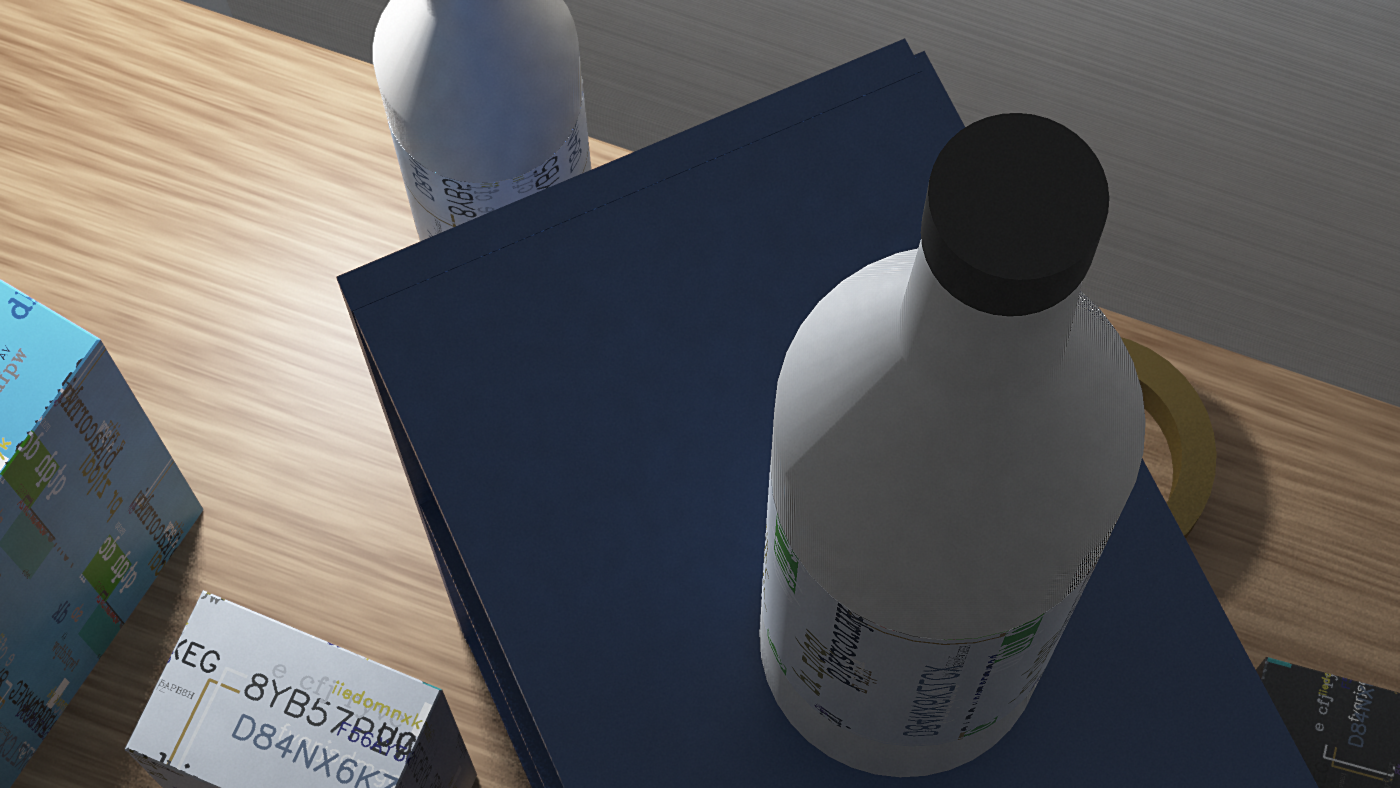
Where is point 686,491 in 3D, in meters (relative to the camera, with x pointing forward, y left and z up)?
(0.756, 0.004, -0.027)

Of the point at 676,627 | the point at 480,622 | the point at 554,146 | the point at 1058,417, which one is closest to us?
the point at 1058,417

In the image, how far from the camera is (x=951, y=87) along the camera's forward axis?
4.953ft

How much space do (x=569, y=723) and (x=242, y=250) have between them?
1.680 feet

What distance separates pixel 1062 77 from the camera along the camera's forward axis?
4.767 feet

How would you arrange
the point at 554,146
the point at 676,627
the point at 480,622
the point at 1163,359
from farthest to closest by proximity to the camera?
the point at 1163,359, the point at 554,146, the point at 480,622, the point at 676,627

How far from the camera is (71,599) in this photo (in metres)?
1.070

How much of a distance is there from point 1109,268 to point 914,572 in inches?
44.49

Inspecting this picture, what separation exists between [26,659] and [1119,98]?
0.670m

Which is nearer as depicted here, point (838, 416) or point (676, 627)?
point (838, 416)

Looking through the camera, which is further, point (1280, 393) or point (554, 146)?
point (1280, 393)

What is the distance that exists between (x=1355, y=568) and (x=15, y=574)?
540mm

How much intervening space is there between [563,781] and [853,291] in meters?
0.223

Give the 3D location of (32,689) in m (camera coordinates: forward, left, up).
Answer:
(1.083, 0.262, -0.116)

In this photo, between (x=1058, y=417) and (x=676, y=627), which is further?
(x=676, y=627)

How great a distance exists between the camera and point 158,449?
107.1cm

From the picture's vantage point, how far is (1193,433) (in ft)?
3.747

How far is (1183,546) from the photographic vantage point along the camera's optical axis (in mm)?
750

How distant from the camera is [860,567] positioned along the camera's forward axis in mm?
557

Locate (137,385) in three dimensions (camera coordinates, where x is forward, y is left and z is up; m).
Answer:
(1.176, 0.239, 0.004)

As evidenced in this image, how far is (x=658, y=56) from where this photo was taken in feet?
5.273

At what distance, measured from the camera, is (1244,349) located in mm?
1697

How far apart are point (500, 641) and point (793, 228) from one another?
0.144 meters
